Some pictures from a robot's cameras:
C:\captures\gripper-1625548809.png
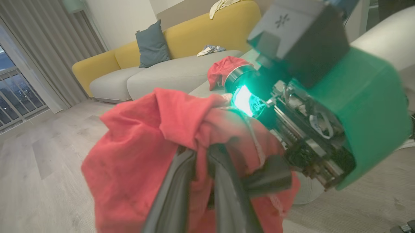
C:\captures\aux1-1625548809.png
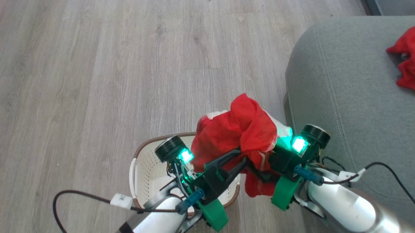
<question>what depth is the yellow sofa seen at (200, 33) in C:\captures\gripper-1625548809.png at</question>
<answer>Maybe 1.53 m.</answer>
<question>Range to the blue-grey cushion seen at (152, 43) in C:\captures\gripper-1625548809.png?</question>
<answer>Maybe 1.81 m.</answer>
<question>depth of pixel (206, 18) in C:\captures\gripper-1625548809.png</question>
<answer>1.47 m from the camera.</answer>
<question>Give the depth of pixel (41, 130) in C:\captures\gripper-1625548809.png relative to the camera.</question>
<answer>The depth is 2.22 m.</answer>
